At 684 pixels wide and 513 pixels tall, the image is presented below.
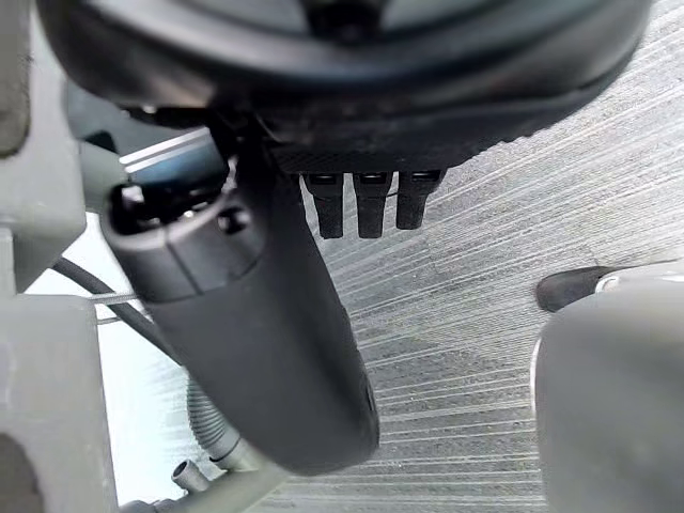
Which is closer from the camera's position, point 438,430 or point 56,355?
point 56,355

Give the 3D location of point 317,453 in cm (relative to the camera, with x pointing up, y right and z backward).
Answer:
(-4.4, -0.7, -7.4)

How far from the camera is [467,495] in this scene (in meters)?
0.59

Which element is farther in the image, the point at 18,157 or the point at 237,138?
the point at 18,157

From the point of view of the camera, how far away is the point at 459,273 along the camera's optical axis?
0.60 meters

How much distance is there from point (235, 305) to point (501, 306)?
1.934 ft

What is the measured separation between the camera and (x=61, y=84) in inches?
6.88

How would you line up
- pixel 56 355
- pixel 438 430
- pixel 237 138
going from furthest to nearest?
1. pixel 438 430
2. pixel 56 355
3. pixel 237 138

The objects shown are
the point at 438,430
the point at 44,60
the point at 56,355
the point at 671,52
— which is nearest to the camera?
the point at 56,355

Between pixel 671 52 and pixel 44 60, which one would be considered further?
pixel 671 52

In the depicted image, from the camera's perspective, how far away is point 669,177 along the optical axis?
44.5 cm

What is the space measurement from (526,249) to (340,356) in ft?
1.84

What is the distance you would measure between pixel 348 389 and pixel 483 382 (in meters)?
0.59

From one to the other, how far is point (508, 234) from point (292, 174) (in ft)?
1.81

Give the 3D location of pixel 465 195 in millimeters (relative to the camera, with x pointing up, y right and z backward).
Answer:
(125, 217, -593)

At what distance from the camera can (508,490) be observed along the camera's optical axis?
0.56 m

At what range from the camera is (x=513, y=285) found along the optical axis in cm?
55.0

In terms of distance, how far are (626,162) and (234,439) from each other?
2.141ft

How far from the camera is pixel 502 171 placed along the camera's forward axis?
0.56m

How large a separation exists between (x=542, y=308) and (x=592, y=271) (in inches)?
3.55

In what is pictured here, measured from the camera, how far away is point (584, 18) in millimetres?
42

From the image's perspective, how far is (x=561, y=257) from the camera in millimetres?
514

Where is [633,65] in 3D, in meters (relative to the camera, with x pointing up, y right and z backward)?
(0.295, 0.426, -0.466)
